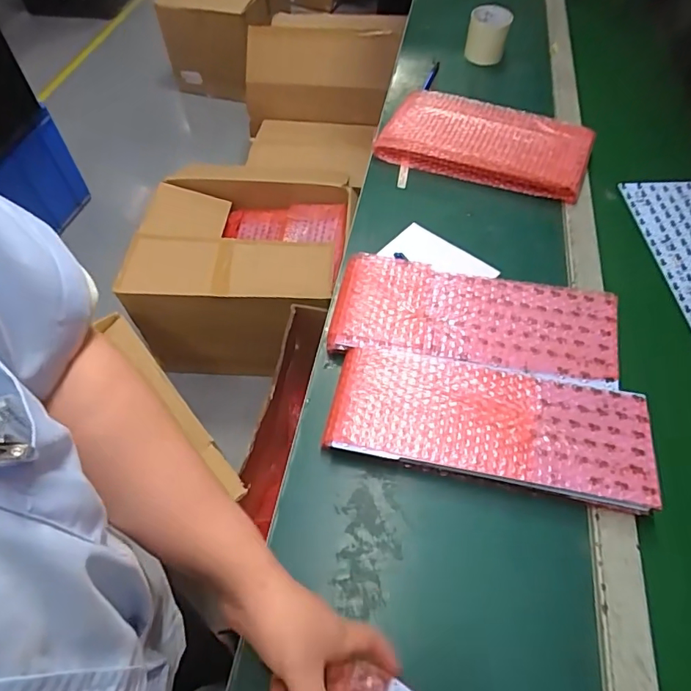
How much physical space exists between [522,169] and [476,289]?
0.26 metres

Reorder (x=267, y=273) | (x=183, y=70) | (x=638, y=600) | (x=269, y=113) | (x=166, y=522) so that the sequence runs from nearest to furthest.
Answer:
(x=166, y=522)
(x=638, y=600)
(x=267, y=273)
(x=269, y=113)
(x=183, y=70)

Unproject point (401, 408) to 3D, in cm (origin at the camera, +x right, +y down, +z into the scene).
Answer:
(5.8, 6.6, 50.5)

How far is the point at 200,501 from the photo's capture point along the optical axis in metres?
0.34

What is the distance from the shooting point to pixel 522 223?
0.70 meters

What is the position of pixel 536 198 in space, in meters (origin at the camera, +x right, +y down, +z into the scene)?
(0.287, -0.221, 0.732)

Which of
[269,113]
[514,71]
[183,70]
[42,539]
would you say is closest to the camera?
[42,539]

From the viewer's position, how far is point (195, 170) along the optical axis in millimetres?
1444

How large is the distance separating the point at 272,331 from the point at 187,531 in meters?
0.91

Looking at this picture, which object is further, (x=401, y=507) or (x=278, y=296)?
(x=278, y=296)

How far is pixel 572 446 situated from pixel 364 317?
0.26 meters

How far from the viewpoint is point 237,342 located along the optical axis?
50.49 inches

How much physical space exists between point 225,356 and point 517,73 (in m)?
0.95

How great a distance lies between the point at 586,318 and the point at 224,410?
43.45 inches

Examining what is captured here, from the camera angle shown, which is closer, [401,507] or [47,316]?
[47,316]

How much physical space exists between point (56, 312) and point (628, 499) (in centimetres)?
49.3

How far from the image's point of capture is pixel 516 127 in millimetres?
771

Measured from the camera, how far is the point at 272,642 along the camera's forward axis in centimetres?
32.9

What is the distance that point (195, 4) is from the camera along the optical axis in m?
2.10

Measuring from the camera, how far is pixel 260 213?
1395 mm

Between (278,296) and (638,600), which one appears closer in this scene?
(638,600)

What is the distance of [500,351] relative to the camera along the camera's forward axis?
546 millimetres

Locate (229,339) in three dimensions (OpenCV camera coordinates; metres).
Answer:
(-0.303, -0.014, 1.275)
